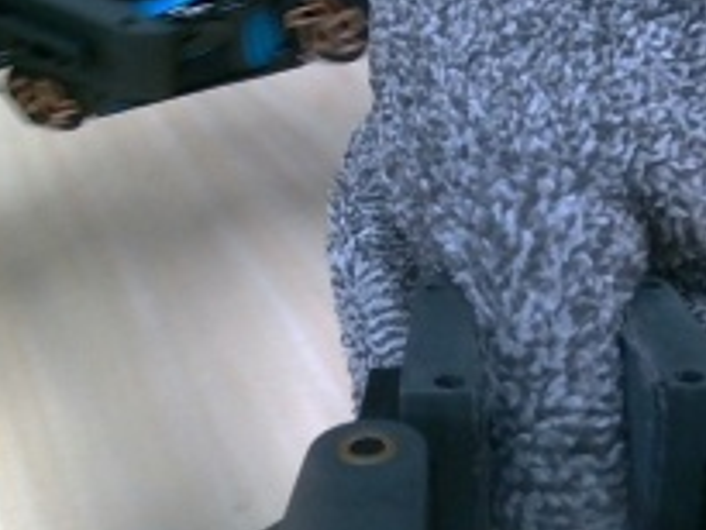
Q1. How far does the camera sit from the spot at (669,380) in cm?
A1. 7.1 centimeters.

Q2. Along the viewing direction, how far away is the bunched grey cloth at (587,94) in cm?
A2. 9.1 centimeters.

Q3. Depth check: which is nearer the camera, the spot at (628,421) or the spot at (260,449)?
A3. The spot at (628,421).

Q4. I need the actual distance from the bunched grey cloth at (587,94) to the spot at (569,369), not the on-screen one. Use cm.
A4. 3.4 centimeters.

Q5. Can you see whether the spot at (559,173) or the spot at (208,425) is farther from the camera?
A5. The spot at (208,425).

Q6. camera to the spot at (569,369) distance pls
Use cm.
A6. 8.5 centimeters.

